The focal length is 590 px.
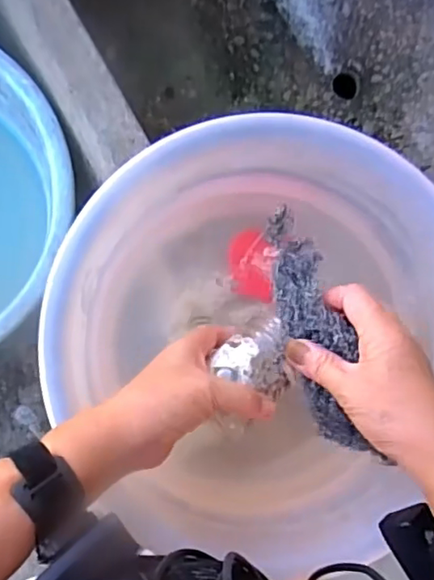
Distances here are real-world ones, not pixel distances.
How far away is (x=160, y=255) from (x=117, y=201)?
90mm

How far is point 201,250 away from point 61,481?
0.261 metres

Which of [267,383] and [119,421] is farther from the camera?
[267,383]

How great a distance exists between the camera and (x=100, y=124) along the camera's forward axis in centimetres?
55.0

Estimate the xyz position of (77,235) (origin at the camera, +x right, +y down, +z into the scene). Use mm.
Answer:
(-103, -39, 427)

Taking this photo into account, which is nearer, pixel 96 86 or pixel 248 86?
pixel 96 86

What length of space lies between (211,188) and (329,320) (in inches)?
6.46

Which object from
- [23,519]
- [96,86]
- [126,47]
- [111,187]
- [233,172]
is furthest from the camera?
[126,47]

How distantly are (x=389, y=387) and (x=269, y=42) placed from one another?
57.3cm

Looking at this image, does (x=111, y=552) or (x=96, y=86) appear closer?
(x=111, y=552)

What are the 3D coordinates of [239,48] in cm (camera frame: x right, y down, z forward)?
(2.7, -30.9, 78.6)

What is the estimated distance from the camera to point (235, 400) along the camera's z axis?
40.4 centimetres

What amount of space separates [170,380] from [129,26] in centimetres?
53.0

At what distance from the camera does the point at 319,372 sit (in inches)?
16.07

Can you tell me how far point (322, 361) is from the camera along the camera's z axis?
41.0 centimetres

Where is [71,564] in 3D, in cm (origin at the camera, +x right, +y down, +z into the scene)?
(-8.9, 16.8, 34.4)

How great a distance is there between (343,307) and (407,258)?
12.4 cm

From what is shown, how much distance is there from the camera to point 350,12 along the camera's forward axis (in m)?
0.811

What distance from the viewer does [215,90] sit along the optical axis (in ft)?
2.529

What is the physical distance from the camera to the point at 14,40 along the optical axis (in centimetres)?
60.2

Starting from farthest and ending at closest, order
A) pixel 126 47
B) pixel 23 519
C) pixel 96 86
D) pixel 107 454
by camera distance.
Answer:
1. pixel 126 47
2. pixel 96 86
3. pixel 107 454
4. pixel 23 519

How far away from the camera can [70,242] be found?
16.81 inches

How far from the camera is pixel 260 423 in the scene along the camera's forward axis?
0.534 m
